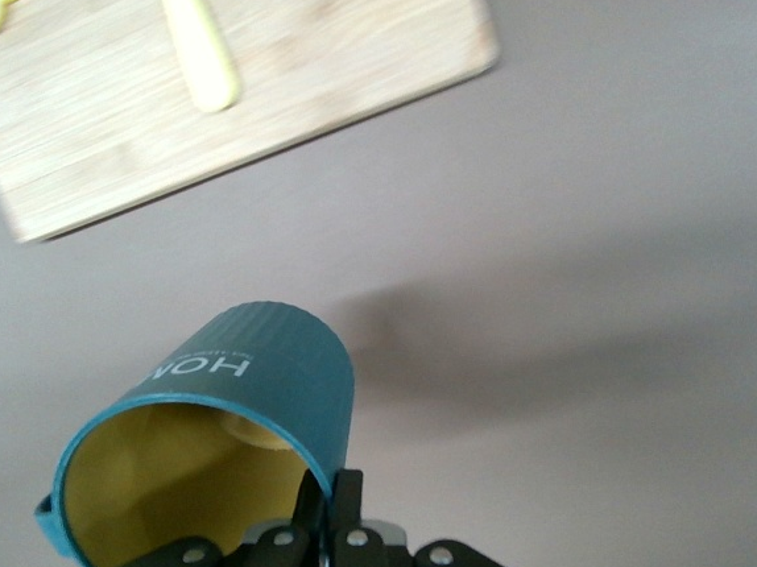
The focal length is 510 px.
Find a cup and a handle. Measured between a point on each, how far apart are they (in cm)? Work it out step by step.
Cup: pixel (203, 451), depth ≈ 22.0 cm
Handle: pixel (203, 56), depth ≈ 29.5 cm
Difference in the image plane ≈ 21.2 cm
Depth difference = 29.5 - 22.0 = 7.5 cm
Distance = √(difference in the image plane² + depth difference²) = √(21.2² + 7.5²) = 22.5 cm
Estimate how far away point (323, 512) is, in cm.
13.7
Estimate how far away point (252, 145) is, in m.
0.31
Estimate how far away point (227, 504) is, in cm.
20.5
